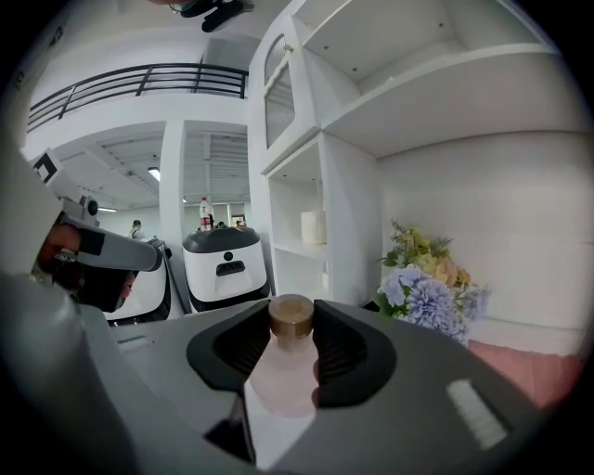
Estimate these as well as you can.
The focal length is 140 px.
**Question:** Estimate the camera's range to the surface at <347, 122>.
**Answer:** 8.1in.

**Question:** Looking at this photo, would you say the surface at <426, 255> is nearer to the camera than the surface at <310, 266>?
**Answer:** Yes.

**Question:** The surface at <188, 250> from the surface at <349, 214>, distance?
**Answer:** 33.7in.

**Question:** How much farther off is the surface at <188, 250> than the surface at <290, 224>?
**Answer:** 7.4in.

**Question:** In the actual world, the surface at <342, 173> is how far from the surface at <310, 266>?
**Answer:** 15.9in.

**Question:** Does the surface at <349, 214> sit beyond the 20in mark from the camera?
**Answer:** No.

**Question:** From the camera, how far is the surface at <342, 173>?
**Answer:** 10.3in.

